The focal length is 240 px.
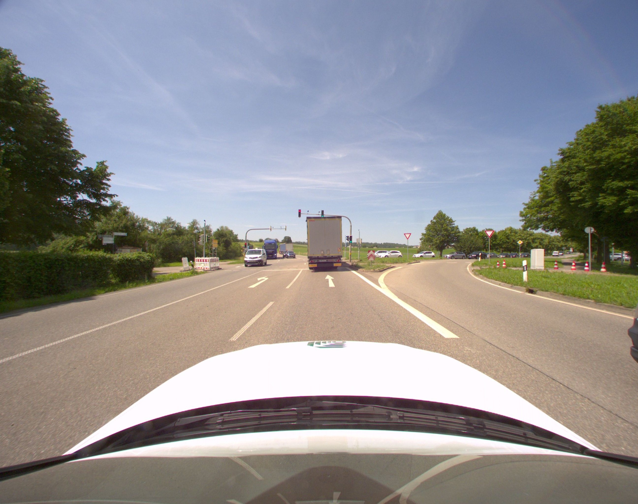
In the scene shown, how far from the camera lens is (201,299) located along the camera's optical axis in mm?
7810

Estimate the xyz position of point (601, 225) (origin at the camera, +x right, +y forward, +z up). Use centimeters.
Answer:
(2010, 1727, 176)

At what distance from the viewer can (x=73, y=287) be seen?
9476 mm

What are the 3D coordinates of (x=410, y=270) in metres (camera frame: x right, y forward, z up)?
(6.61, 18.14, -1.47)

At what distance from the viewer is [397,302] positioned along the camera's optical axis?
704 centimetres

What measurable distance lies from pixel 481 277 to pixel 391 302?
10.1 metres

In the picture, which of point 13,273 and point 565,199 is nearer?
point 13,273

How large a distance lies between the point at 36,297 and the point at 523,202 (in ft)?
129

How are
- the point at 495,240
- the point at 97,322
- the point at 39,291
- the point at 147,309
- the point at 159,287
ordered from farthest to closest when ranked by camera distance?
the point at 495,240 > the point at 159,287 > the point at 39,291 > the point at 147,309 > the point at 97,322

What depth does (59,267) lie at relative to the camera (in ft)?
29.4

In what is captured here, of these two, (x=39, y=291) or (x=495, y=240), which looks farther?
(x=495, y=240)

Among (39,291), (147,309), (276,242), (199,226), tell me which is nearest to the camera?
(147,309)

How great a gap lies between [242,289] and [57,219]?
14.9m

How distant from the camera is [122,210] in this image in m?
25.8

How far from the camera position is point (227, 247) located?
183ft

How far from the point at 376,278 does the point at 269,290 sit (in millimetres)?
5998

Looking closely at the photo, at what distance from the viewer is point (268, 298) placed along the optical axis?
25.9ft

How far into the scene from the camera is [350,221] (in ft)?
91.8

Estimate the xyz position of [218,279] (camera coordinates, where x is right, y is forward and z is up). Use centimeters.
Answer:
(-606, 1375, -165)

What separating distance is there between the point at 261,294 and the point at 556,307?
8686 mm

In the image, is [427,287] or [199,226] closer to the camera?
[427,287]

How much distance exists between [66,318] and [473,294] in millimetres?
11864

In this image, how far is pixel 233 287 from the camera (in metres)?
10.2
